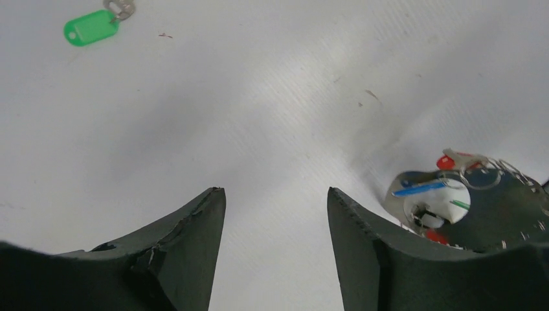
Who's farther from the camera here, the spot at (138, 219) or the loose green-tagged key @ (90, 27)? Reply in plain English. Answer: Ranking the spot at (138, 219) and the loose green-tagged key @ (90, 27) by depth, the farther comes out as the spot at (138, 219).
Please report the distance between the lens and the spot at (485, 27). Reply in plain English. Answer: Measured from the camera, the spot at (485, 27) is 0.292m away.
Camera distance of the spot at (181, 118)? Reply in plain English. Answer: Seen from the camera, the spot at (181, 118) lies at a depth of 0.282m.
what is distance of the spot at (215, 111) to the camera
Reply in plain English. Answer: In camera coordinates, the spot at (215, 111) has a depth of 0.284m.
